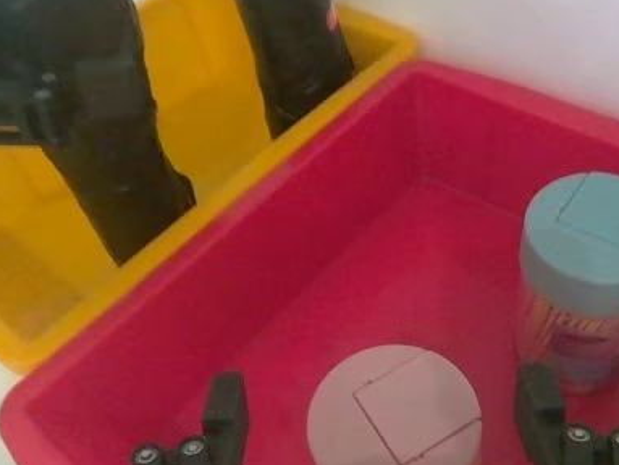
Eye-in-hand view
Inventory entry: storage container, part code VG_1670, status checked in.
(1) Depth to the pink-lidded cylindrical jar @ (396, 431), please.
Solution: 0.173 metres or so.
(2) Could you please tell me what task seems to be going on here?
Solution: A gripper appears to be positioned over a container with a round lid, perhaps to pick it up.
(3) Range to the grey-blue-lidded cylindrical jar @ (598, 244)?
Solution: That's 0.198 metres.
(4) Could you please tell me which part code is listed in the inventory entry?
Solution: The part code listed is VG_1670.
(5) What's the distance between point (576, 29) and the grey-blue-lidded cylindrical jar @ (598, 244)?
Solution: I get 0.116 metres.
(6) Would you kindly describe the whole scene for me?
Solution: A red tray holds two round-lidded containers, one with a pale pink lid and one with a grey-blue lid. Beside it is a yellow bin with dark objects in or over it, and black gripper fingers show at the bottom of the view.
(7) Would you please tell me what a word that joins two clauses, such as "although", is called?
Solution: It is called a conjunction.
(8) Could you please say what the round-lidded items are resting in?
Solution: They are resting in a red tray with raised sides.
